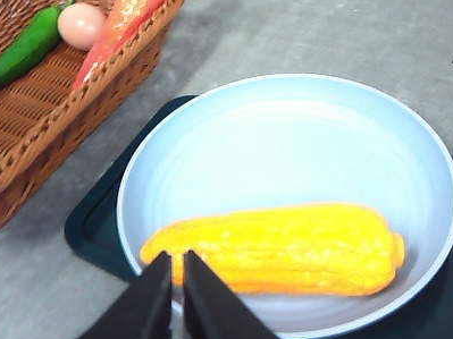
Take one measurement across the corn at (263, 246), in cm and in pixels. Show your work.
Real size ≈ 13.2 cm
Edges: (146, 243), (403, 251)
Apparent size = sqrt((403 - 146)^2 + (251 - 243)^2) = 257 px
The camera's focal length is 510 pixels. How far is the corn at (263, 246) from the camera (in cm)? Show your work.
Distance from the camera = focal length * real size / apparent size = 510 * 13.2 / 257 = 26.2 cm
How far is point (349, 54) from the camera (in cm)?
42.7
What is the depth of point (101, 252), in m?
0.331
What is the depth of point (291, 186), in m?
0.334
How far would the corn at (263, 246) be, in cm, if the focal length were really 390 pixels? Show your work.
Distance from the camera = focal length * real size / apparent size = 390 * 13.2 / 257 = 20.0 cm
